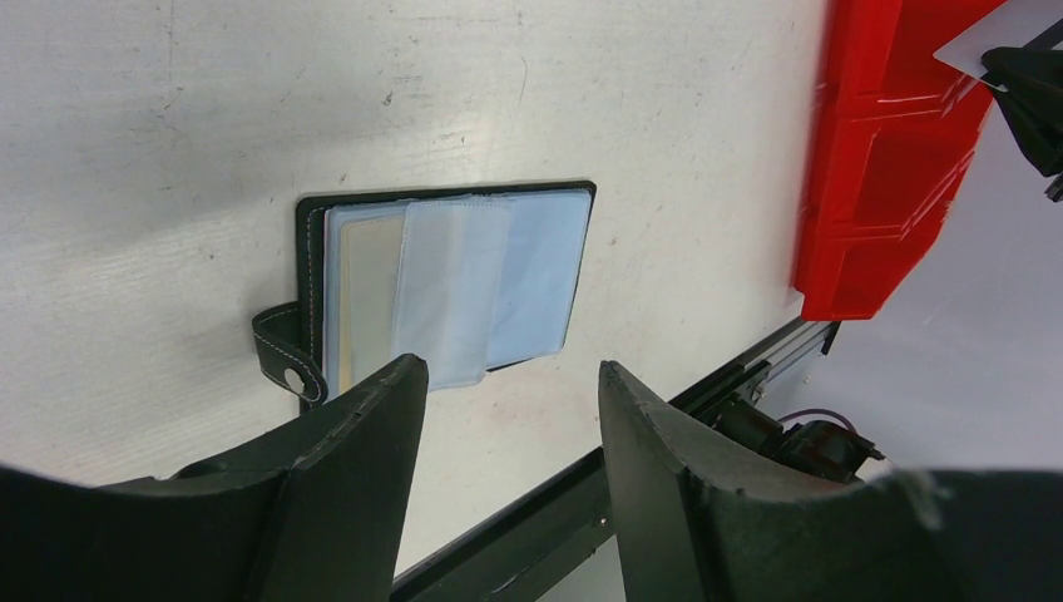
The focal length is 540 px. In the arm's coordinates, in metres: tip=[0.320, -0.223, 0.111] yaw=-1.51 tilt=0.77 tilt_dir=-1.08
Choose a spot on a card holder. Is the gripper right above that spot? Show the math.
Card holder: pixel (300, 322)
Going straight down, the gripper lands at: (357, 250)
Offset right in the image: about -0.026 m
Offset up in the image: about -0.026 m
Image right, in the arm's axes = (cos(yaw), sin(yaw)) = (cos(-1.51), sin(-1.51)) = (0.061, -0.998)
Image up, in the arm's axes = (-sin(yaw), cos(yaw)) = (0.998, 0.061)
Move = offset right * image right + offset up * image up = -0.026 * (0.061, -0.998) + (-0.026) * (0.998, 0.061) = (-0.028, 0.024) m
Goal = tip + move = (0.320, -0.223) + (-0.028, 0.024) = (0.292, -0.199) m
Distance to move = sqrt((-0.028)^2 + 0.024^2) = 0.037 m
Lined up (within 0.02 m)? 0.037 >= 0.02, so no
